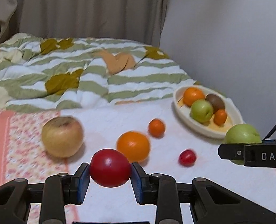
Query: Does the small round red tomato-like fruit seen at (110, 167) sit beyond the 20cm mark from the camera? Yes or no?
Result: No.
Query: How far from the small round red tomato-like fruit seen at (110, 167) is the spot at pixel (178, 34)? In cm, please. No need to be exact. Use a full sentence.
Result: From the spot at pixel (178, 34) to the small round red tomato-like fruit seen at (110, 167) it is 141cm.
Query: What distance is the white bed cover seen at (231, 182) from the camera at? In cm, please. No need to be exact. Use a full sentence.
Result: The white bed cover seen at (231, 182) has a depth from the camera of 35cm.
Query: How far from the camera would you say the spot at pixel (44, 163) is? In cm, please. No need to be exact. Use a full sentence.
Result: The spot at pixel (44, 163) has a depth from the camera of 30cm.
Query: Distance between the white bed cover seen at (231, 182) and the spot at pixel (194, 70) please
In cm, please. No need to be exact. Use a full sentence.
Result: The distance from the white bed cover seen at (231, 182) to the spot at pixel (194, 70) is 105cm.
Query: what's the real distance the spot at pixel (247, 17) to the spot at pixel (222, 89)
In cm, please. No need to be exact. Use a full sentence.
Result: The vector from the spot at pixel (247, 17) to the spot at pixel (222, 89) has a length of 45cm.
